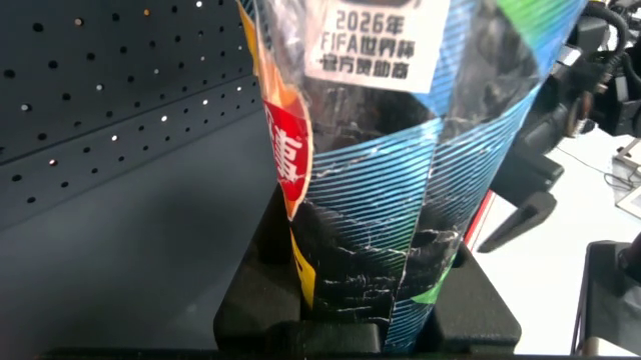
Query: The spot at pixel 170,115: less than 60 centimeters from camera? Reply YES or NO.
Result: YES
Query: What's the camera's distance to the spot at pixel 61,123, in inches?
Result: It's about 8.3 inches away.
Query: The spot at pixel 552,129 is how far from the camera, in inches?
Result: Maybe 11.0 inches.
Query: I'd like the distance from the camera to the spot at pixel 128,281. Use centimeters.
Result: Roughly 22.9 centimeters.
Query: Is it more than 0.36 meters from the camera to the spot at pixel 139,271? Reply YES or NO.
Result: NO
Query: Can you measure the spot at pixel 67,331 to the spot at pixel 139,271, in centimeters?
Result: Roughly 5.3 centimeters in a straight line.
